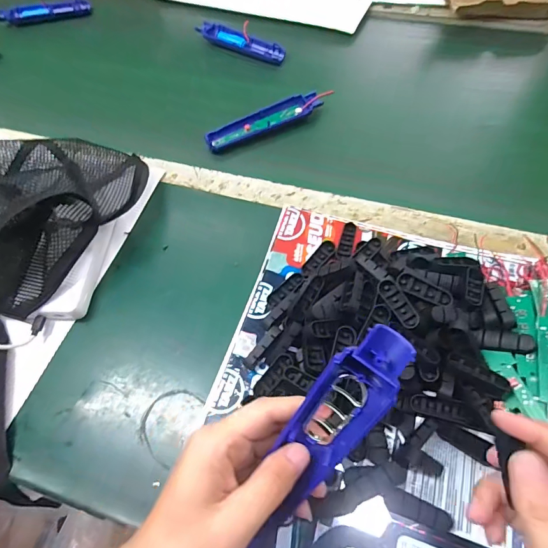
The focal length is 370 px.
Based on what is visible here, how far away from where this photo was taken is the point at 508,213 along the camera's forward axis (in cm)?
82.2

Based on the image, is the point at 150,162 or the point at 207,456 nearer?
the point at 207,456

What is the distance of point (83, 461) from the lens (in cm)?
32.9

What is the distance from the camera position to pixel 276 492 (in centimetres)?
21.1

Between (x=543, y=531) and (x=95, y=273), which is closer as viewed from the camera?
(x=543, y=531)

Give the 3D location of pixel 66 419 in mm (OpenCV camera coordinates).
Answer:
(-193, 135, 344)

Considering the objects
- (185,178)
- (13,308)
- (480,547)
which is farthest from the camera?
(185,178)

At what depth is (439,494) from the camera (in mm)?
291

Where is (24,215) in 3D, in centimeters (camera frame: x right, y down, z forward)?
(-25.8, -6.0, 38.3)

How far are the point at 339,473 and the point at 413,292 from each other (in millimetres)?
165

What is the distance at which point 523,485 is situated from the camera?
0.20 metres

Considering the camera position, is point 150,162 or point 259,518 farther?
point 150,162

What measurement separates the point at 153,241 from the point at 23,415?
219 mm

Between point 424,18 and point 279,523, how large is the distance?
775mm

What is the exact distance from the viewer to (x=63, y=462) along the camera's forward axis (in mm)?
328

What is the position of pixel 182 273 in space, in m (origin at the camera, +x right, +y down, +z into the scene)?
(-0.104, -0.001, 0.422)

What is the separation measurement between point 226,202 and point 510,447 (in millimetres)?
373

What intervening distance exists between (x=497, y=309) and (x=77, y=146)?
503mm

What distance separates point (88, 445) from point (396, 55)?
734 millimetres

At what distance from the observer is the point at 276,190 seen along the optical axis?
1.541 feet

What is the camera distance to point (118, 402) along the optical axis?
13.78 inches

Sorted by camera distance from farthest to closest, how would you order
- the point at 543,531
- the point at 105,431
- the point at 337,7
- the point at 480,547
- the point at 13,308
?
the point at 337,7, the point at 13,308, the point at 105,431, the point at 480,547, the point at 543,531

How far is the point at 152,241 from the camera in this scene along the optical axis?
44.6 cm
